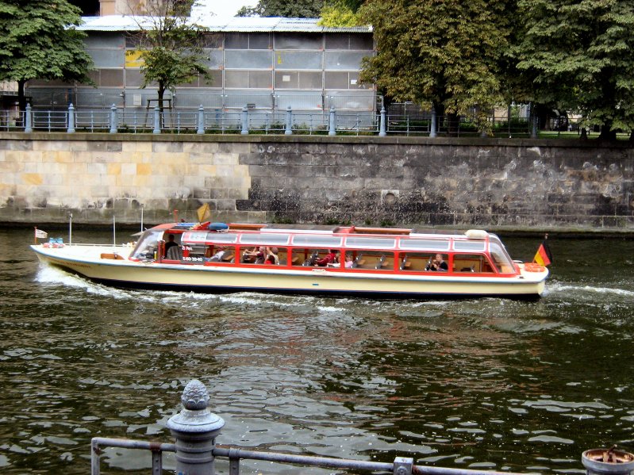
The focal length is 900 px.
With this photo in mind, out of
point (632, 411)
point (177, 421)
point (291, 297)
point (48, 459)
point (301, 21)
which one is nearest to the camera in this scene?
point (177, 421)

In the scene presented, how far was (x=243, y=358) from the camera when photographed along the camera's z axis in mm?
18657

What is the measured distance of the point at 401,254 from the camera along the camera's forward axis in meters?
25.1

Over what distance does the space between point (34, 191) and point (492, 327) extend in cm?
2329

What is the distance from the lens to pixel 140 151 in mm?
37785

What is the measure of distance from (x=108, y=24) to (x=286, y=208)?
13.7 metres

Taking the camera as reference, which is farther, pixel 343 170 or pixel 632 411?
pixel 343 170

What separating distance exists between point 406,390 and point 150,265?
1094 centimetres

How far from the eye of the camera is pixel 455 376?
1759cm

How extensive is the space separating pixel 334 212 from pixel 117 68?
13.4 m

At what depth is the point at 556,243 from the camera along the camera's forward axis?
113 ft

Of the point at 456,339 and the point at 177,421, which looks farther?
the point at 456,339

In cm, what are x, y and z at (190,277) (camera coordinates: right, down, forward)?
(-355, 112, 2530)

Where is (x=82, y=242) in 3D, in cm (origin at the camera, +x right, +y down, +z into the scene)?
(-856, 17, 3279)

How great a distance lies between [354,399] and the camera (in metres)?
16.1

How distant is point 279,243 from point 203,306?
9.94 ft

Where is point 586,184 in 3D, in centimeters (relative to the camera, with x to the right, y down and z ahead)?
(1109, -219, 3700)

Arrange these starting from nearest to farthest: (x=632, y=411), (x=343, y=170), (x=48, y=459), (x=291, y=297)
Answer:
(x=48, y=459) < (x=632, y=411) < (x=291, y=297) < (x=343, y=170)

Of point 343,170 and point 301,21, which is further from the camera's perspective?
point 301,21

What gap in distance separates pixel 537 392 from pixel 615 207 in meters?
22.2

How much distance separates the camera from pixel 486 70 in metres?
35.9

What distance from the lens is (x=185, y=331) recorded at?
21.0 m

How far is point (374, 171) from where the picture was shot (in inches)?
1460
